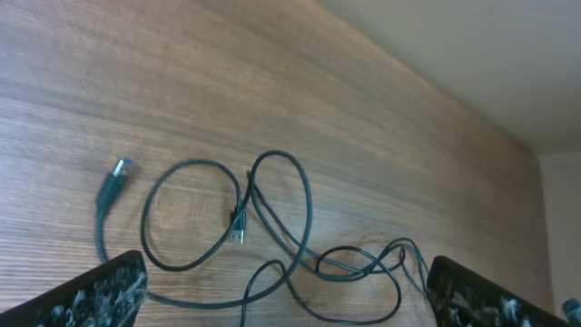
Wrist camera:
nearest to cam (the spot at pixel (x=165, y=276)|the spot at pixel (x=521, y=137)) ... spot at pixel (x=165, y=276)
closer to viewer the spot at pixel (x=123, y=171) vs the spot at pixel (x=512, y=214) ... spot at pixel (x=123, y=171)
the spot at pixel (x=123, y=171)–the spot at pixel (x=521, y=137) distance (centimeters) ... 87
measured depth of the spot at pixel (x=454, y=45) (centimeters) ... 46
3D distance between the spot at pixel (x=165, y=276) and the spot at pixel (x=401, y=80) (centimeters) ... 44
more distant of the spot at pixel (x=20, y=141) / the spot at pixel (x=401, y=80) ... spot at pixel (x=401, y=80)
range the spot at pixel (x=454, y=45) to the spot at pixel (x=512, y=214) (centimeters) ... 43
